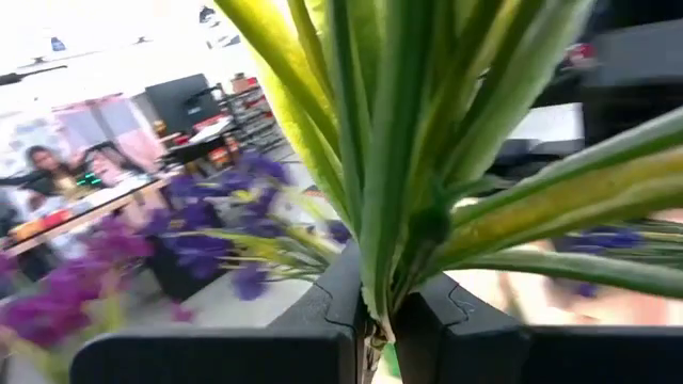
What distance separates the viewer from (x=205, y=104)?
310.2cm

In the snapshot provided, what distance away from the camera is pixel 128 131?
3.003 metres

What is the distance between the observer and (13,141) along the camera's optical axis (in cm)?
260.9

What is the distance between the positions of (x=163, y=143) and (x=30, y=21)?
133.3 centimetres

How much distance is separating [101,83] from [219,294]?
7.127 ft

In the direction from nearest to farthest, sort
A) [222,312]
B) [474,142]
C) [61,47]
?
1. [474,142]
2. [222,312]
3. [61,47]

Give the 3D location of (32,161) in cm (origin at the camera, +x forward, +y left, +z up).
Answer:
(264.9, 241.8, 26.0)

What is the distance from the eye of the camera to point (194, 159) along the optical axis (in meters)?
3.205

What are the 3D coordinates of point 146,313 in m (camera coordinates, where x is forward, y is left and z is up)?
(2.549, 1.471, -0.878)

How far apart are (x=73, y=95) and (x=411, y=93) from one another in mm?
3754

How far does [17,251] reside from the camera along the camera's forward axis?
208.1 centimetres

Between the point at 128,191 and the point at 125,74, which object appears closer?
the point at 128,191

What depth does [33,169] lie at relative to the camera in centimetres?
265.0

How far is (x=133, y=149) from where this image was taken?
3.006 metres

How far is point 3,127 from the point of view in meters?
2.593

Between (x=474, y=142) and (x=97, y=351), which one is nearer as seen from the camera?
(x=97, y=351)

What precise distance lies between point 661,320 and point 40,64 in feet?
12.751

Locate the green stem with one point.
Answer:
(379, 214)
